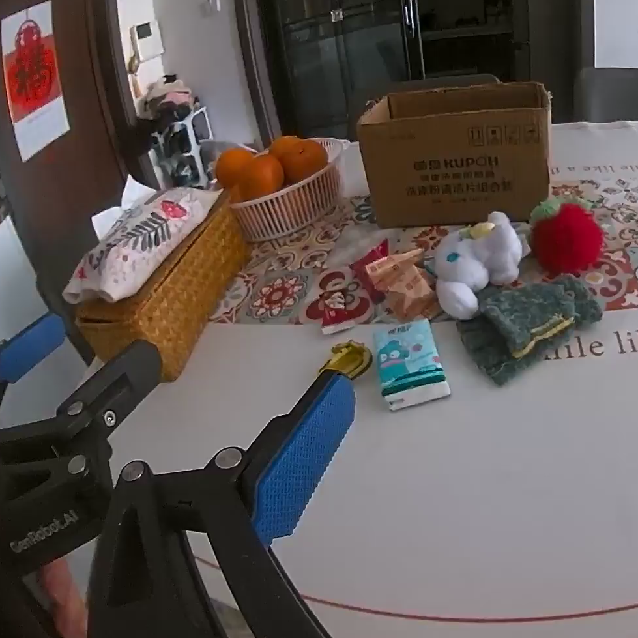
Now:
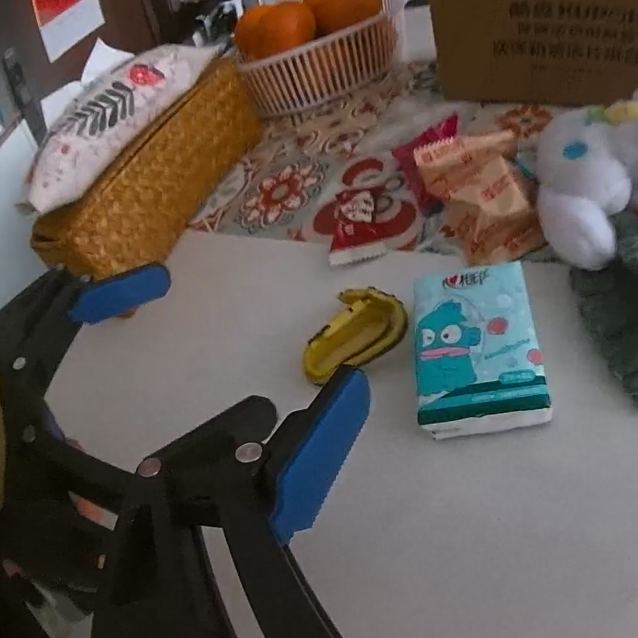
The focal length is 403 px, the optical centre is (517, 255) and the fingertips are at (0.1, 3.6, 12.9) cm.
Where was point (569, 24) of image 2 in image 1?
[452, 171]
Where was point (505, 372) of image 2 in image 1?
[421, 366]
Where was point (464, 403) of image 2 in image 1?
[403, 382]
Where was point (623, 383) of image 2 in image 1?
[486, 372]
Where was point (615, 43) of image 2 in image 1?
[482, 180]
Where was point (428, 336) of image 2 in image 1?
[383, 357]
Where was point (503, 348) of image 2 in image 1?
[420, 357]
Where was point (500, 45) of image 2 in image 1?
[411, 189]
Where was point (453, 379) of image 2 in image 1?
[397, 373]
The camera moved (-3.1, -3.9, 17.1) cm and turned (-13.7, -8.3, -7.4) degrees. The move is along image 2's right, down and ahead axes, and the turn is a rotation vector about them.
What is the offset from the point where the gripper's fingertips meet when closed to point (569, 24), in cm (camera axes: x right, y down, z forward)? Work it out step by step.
In image 1: (452, 171)
Lens distortion: too large to triangulate
Depth ≈ 26.9 cm
Right of the camera ≈ 4.0 cm
Down from the camera ≈ -17.6 cm
From the fingertips = (right, down, depth) − fingertips = (4.0, -17.6, 26.9) − (0.1, 3.6, 12.9) = (3.9, -21.2, 14.0) cm
Between the fingers? no
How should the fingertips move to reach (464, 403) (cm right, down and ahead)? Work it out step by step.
In image 1: (403, 382)
Lens distortion: small
Without the rotation = (403, 382) rotated by (13.7, 8.3, 7.4) degrees = (459, 269)
Shift in y = 269 − 403 = -134 px
Pixels from centre = 269 − 255 = 14 px
Depth = (focal length × move down − pixels from centre × move ahead) ÷ shift = (403 × (-3.9) − 14 × 17.1) ÷ (-134) = (-1571.7 − 239.4) ÷ (-134) = -1811.1 ÷ (-134) = 13.5 cm
Right of the camera ≈ -1.9 cm
Down from the camera ≈ 5.2 cm
From the fingertips = (right, down, depth) − fingertips = (-1.9, 5.2, 13.5) − (0.1, 3.6, 12.9) = (-2.0, 1.6, 0.6) cm
Between the fingers? maybe
